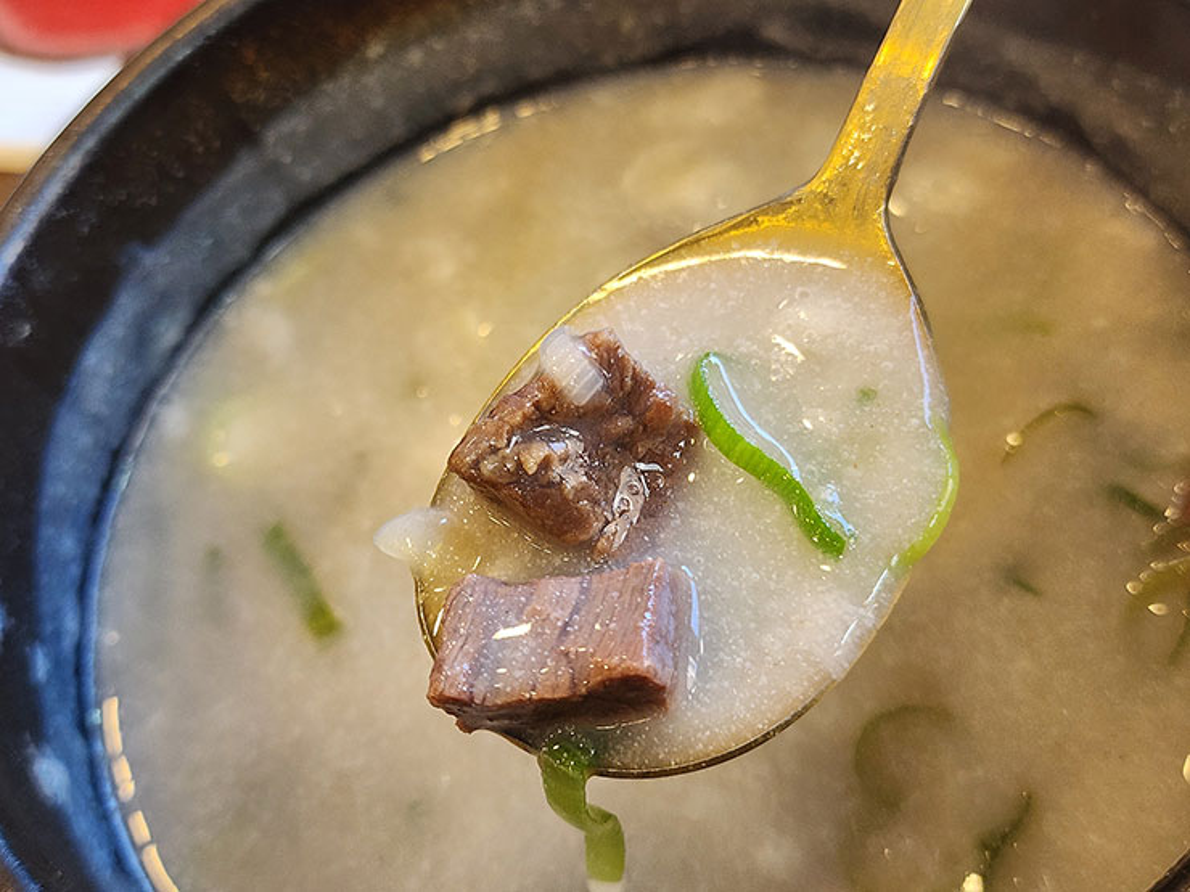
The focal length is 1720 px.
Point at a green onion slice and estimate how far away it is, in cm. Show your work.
Pixel: (756, 454)
Endpoints: (692, 373), (838, 555)
Span in the image = sqrt((838 - 692)^2 + (555 - 373)^2) = 233 px
Physical span: about 2.3 cm
Distance from the camera = focal length * physical span / span in the image = 1720 * 2.3 / 233 = 17.0 cm
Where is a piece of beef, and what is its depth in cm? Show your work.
Pixel: (562, 646)
Endpoints: (430, 675), (687, 624)
Span in the image = sqrt((687 - 430)^2 + (675 - 624)^2) = 262 px
Physical span: about 2.5 cm
Distance from the camera = focal length * physical span / span in the image = 1720 * 2.5 / 262 = 16.4 cm
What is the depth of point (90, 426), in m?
0.209
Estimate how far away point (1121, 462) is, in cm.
19.5
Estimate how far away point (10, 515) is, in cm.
19.7
